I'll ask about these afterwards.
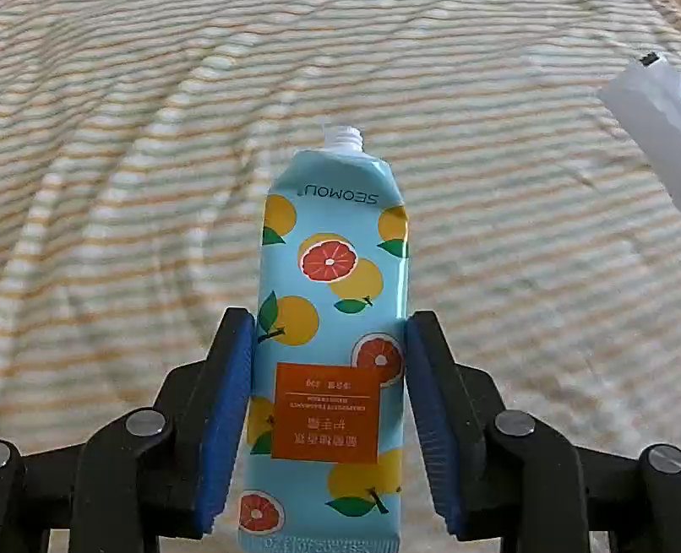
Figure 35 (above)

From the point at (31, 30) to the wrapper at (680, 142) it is 37.3 cm.
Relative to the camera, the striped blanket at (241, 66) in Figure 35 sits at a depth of 27.1 cm.
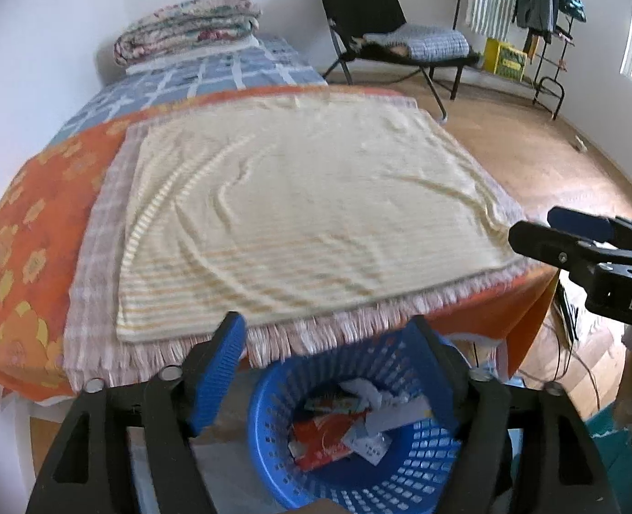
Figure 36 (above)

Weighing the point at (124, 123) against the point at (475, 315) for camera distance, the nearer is the point at (475, 315).
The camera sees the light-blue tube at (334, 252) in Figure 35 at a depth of 12.1 cm.
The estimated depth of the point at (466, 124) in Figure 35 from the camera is 26.5 cm.
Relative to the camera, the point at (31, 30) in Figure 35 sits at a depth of 27.9 cm.
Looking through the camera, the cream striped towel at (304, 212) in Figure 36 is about 32.2 cm away.
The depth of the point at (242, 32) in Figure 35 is 28.2 cm.
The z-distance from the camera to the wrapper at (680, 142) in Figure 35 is 13.9 cm.
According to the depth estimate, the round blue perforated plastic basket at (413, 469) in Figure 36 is 29.6 cm from the camera.
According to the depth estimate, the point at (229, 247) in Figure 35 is 22.7 cm from the camera.
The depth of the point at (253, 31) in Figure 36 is 99.9 cm.
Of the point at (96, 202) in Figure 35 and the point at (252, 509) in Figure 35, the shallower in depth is the point at (252, 509) in Figure 35.
